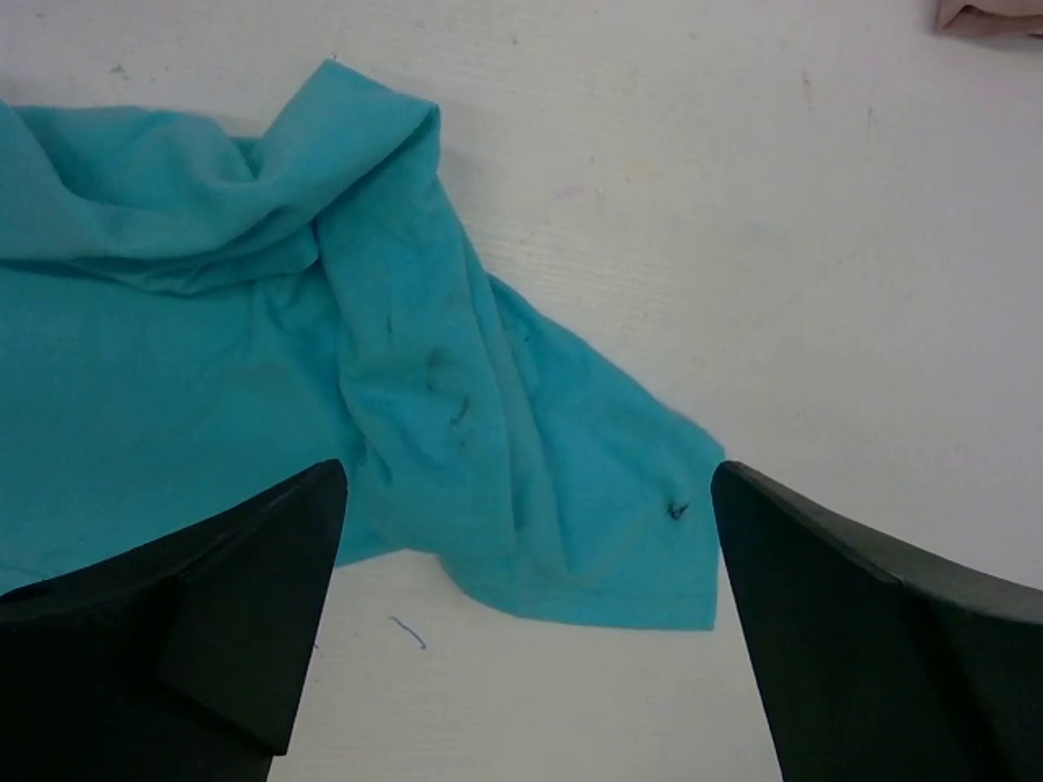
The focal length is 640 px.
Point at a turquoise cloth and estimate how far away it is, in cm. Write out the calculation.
Location: (233, 313)
Edge pixels: (349, 561), (368, 81)
Size in the image = √((368 − 349)² + (561 − 81)²) = 480 px
Actual size ≈ 20.7 cm
Distance = focal length × actual size ÷ size in the image = 640 × 20.7 ÷ 480 = 27.6 cm
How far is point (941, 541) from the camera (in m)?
0.38
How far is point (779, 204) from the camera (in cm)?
33.2
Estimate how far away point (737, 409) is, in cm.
33.9
